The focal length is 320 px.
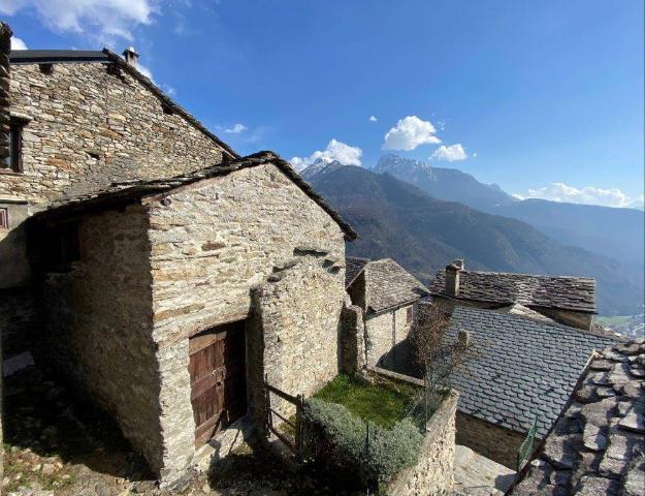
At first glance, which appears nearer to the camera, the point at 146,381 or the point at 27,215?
the point at 146,381

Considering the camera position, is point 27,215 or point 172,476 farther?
point 27,215

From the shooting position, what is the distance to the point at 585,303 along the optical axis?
18.4 metres

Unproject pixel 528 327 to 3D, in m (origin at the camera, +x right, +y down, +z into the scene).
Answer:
(8.74, 3.34, 13.41)

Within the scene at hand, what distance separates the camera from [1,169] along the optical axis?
645cm

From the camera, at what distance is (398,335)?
1847 centimetres

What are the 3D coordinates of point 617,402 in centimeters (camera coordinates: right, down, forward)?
(308, 161, 330)

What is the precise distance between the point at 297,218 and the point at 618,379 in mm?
6069

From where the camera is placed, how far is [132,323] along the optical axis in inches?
205

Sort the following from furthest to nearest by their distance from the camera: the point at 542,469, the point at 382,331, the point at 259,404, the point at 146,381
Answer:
the point at 382,331, the point at 259,404, the point at 146,381, the point at 542,469

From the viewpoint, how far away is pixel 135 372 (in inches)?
211

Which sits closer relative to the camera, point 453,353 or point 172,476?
point 172,476

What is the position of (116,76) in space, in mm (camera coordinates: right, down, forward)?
(-5514, -4563, 8461)

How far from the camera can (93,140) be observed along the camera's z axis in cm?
795

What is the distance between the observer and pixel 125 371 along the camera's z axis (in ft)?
18.3

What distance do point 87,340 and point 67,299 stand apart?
102cm

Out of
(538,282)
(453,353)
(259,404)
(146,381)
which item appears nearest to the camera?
(146,381)

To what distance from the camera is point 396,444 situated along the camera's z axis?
5.60 meters

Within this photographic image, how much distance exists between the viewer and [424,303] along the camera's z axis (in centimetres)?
2114

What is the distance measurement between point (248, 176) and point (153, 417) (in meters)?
4.56

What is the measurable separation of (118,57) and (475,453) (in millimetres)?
15836

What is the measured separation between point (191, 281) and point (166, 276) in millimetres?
447

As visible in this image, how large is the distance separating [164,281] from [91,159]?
17.2 feet
